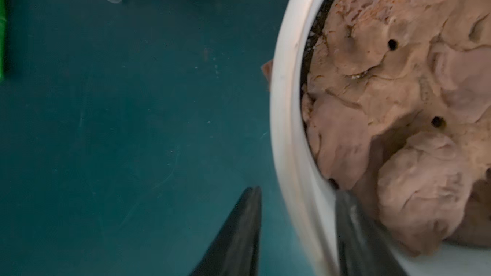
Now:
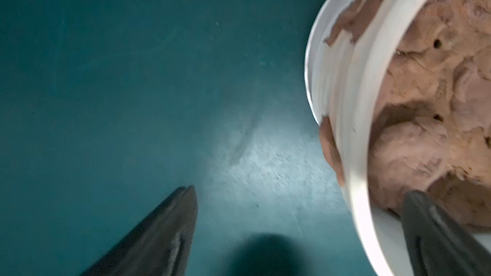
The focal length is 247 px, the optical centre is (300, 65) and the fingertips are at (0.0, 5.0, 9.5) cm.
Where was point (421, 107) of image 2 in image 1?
[412, 119]
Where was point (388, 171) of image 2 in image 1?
[406, 216]
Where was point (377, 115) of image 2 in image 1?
[366, 155]
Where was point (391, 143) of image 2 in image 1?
[390, 186]
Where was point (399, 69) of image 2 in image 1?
[365, 95]
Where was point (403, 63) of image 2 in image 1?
[366, 86]
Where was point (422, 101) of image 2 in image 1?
[408, 113]
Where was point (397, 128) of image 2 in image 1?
[391, 164]
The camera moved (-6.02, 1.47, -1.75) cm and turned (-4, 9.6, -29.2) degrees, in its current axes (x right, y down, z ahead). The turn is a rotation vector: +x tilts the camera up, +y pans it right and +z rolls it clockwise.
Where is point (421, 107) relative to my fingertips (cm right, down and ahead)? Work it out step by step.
Same point in image 1: (412, 119)
Lens distortion: small
Corrected for the turn = (412, 119) rotated by (4, -9.6, 29.2) degrees = (332, 134)
Disparity in x = 332 - 421 = -89 px
Pixels from centre = 332 - 300 = 32 px
Depth = (focal length * move right - pixels from centre * move ahead) / disparity = (247 * (-6.02) - 32 * (-1.75)) / (-89) = (-1486.94 - (-56)) / (-89) = -1430.94 / (-89) = 16.1 cm
Right of the camera ~ 7.9 cm
Down from the camera ~ 2.5 cm
Offset = (right, down, depth) - fingertips = (7.9, 2.5, 16.1) - (0.0, 5.0, 9.5) = (7.9, -2.5, 6.6) cm
Between the fingers? no
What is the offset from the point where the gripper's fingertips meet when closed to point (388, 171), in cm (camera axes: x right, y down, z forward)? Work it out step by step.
Same point in image 1: (406, 216)
Lens distortion: small
Corrected for the turn = (406, 216) rotated by (4, -9.6, 29.2) degrees = (283, 210)
Disparity in x = 283 - 388 = -105 px
Pixels from centre = 283 - 300 = -17 px
Depth = (focal length * move right - pixels from centre * move ahead) / disparity = (247 * (-6.02) - (-17) * (-1.75)) / (-105) = (-1486.94 - 29.75) / (-105) = -1516.69 / (-105) = 14.4 cm
Right of the camera ~ 5.2 cm
Down from the camera ~ 5.8 cm
Offset = (right, down, depth) - fingertips = (5.2, 5.8, 14.4) - (0.0, 5.0, 9.5) = (5.2, 0.8, 4.9) cm
Between the fingers? no
